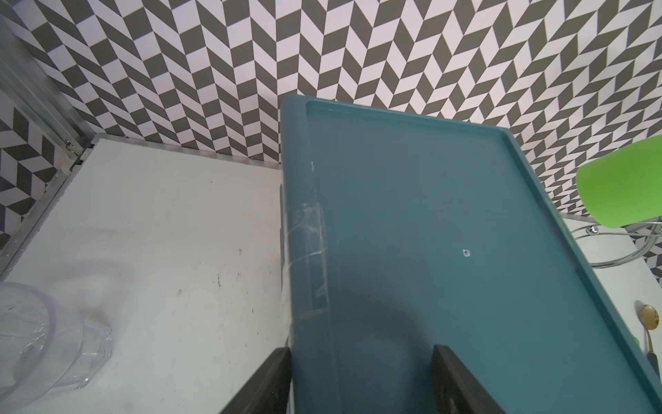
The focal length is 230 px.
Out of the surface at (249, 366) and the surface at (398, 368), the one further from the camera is the surface at (249, 366).
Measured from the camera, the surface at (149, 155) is 35.5 centimeters away.
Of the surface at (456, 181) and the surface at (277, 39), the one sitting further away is the surface at (277, 39).
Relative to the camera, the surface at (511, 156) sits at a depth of 19.5 centimeters.
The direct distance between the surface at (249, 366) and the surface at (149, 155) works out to 32.7 centimeters.
